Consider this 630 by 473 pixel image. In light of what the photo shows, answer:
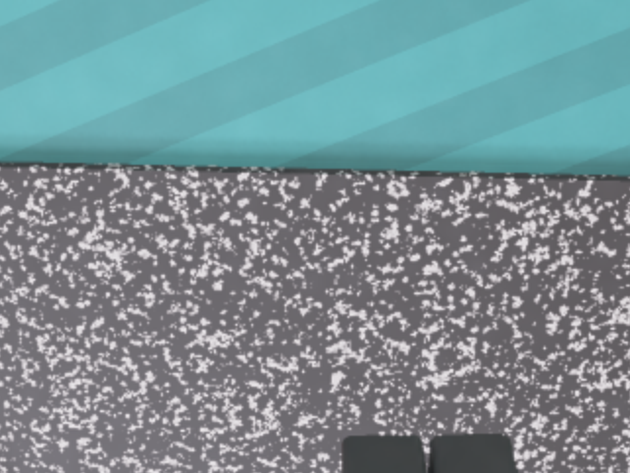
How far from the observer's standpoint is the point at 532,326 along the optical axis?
17.0 cm

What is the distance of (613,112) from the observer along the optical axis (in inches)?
6.13

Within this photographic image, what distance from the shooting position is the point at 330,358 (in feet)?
0.570

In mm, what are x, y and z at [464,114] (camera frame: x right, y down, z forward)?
(22, -18, 156)

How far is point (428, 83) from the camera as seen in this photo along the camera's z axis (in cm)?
15.4

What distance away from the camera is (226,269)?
0.166 metres

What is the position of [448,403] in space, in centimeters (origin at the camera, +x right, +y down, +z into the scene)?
(2.2, 2.8, 17.7)

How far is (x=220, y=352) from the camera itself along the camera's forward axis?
17.3 centimetres

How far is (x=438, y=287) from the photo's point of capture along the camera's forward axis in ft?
0.548

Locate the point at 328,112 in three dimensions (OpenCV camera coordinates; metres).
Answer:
(0.002, -0.018, 0.156)

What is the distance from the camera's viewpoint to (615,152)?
15.8 cm

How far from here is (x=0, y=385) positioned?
177 millimetres
